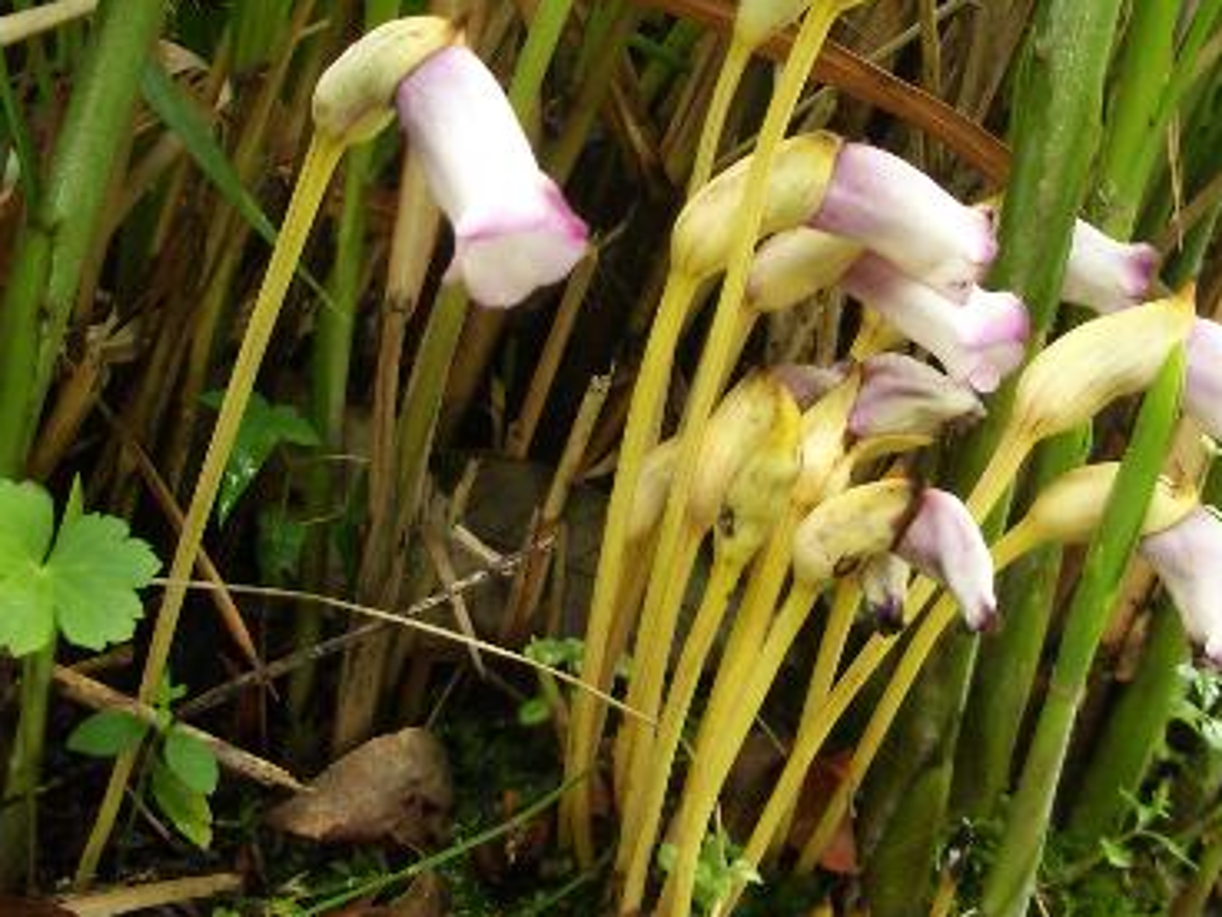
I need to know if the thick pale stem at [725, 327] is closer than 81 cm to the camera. yep
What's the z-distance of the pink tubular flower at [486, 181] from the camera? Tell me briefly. Around 48.5 cm.
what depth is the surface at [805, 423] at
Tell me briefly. Estimated at 53.4 cm.
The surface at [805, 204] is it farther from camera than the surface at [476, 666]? nope
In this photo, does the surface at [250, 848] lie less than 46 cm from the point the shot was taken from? nope
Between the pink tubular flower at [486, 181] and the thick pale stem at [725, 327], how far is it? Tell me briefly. roughly 6.4 cm
